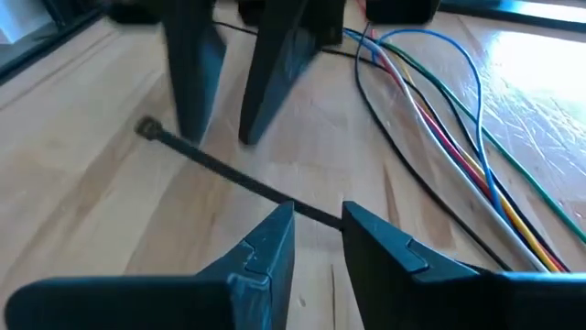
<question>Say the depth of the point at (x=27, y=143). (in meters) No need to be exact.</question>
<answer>0.16 m</answer>
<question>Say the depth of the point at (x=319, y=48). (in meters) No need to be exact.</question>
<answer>0.16 m</answer>
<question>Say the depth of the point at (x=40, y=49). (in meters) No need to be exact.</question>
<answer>0.24 m</answer>
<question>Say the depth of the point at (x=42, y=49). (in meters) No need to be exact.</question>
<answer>0.24 m</answer>
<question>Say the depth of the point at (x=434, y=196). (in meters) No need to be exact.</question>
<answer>0.14 m</answer>
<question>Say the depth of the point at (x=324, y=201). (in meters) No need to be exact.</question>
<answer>0.14 m</answer>
